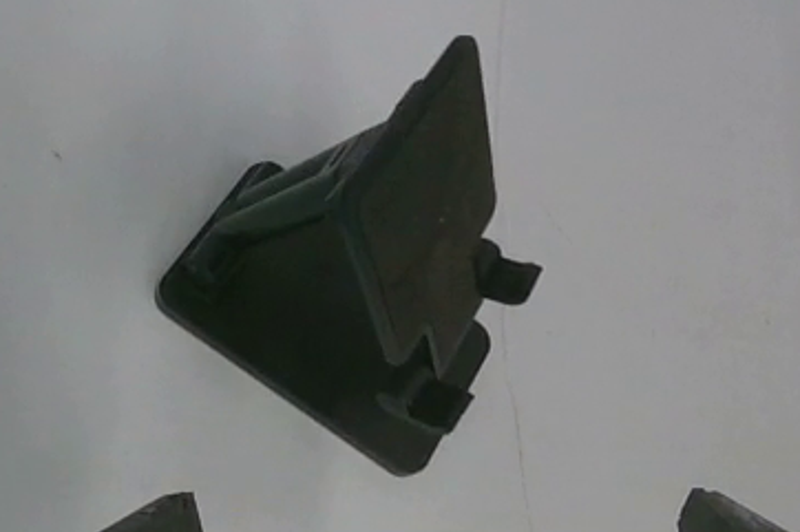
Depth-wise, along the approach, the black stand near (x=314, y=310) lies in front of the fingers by 140 mm.
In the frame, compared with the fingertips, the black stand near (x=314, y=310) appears higher.
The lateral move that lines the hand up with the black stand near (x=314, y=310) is 45 mm to the left.
